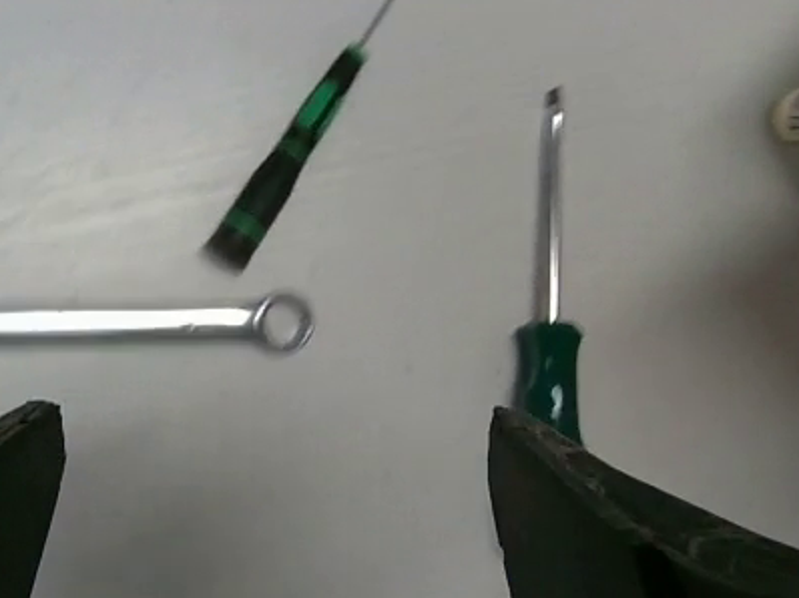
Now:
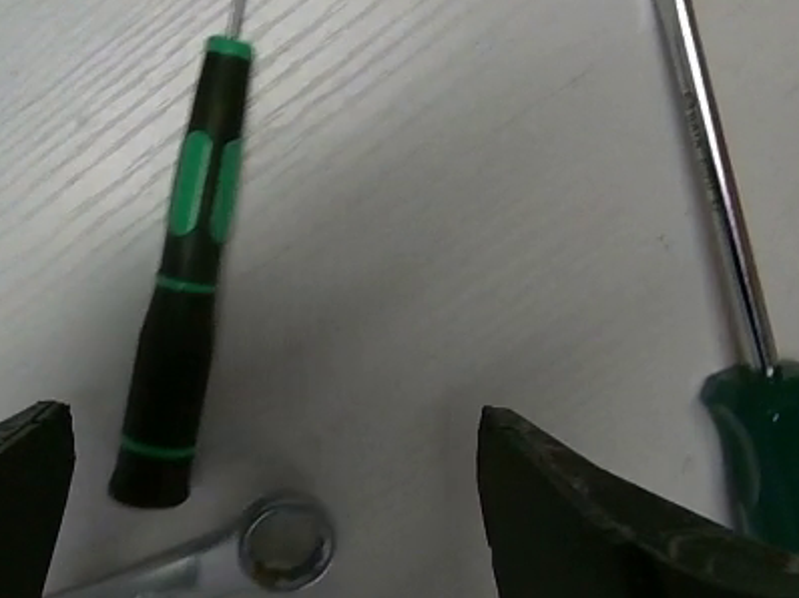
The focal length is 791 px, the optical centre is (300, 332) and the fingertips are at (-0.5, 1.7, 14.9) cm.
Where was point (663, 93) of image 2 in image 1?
[535, 173]
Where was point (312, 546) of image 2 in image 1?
[295, 330]
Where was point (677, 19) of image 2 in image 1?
[551, 140]
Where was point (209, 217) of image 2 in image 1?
[320, 124]
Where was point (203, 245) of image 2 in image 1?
[311, 137]
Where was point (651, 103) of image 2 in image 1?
[527, 176]
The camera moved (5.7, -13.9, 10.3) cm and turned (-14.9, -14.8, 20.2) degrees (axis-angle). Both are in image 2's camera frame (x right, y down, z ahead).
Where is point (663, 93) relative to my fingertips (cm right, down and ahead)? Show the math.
Match in image 1: (535, 173)
Lens distortion: small
Without the rotation = (535, 173) rotated by (14.9, 14.8, -20.2) degrees = (690, -223)
Parallax in y = -223 - 93 = -316 px
Pixels from centre = -223 - 332 = -555 px
Depth = (focal length * move down - pixels from centre * move ahead) / parallax = (791 * (-13.9) - (-555) * 10.3) / (-316) = (-10994.9 - (-5716.5)) / (-316) = -5278.4 / (-316) = 16.7 cm
Right of the camera = (x - centre x) * depth / focal length = (663 - 300) * 16.7 / 791 = 7.7 cm
Down from the camera = (y - centre y) * depth / focal length = (93 - 332) * 16.7 / 791 = -5.0 cm
Offset = (right, down, depth) - fingertips = (7.7, -5.0, 16.7) - (-0.5, 1.7, 14.9) = (8.2, -6.7, 1.8) cm
Would closing now pinch that exact spot? no
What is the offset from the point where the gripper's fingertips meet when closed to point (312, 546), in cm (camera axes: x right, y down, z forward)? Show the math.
Match in image 1: (295, 330)
Lens distortion: small
Without the rotation = (295, 330) rotated by (14.9, 14.8, -20.2) degrees = (466, 84)
Parallax in y = 84 - 546 = -462 px
Pixels from centre = 84 - 332 = -248 px
Depth = (focal length * move down - pixels from centre * move ahead) / parallax = (791 * (-13.9) - (-248) * 10.3) / (-462) = (-10994.9 - (-2554.4)) / (-462) = -8440.5 / (-462) = 18.3 cm
Right of the camera = (x - centre x) * depth / focal length = (312 - 300) * 18.3 / 791 = 0.3 cm
Down from the camera = (y - centre y) * depth / focal length = (546 - 332) * 18.3 / 791 = 5.0 cm
Offset = (right, down, depth) - fingertips = (0.3, 5.0, 18.3) - (-0.5, 1.7, 14.9) = (0.8, 3.3, 3.4) cm
Would closing now pinch that exact spot? no
